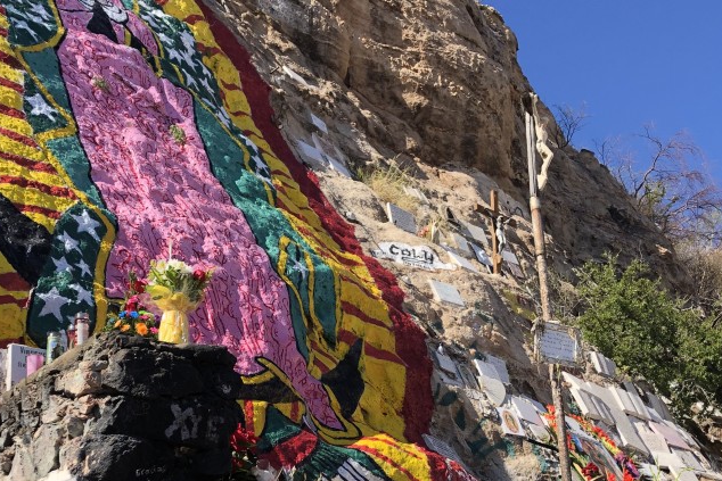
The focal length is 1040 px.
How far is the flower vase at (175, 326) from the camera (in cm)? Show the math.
Endpoints: (173, 309), (173, 344)
Real size ≈ 21.1 cm
Apparent size = 344 − 309 = 35 px
Depth = focal length × real size / apparent size = 1040 × 21.1 / 35 = 627.0 cm
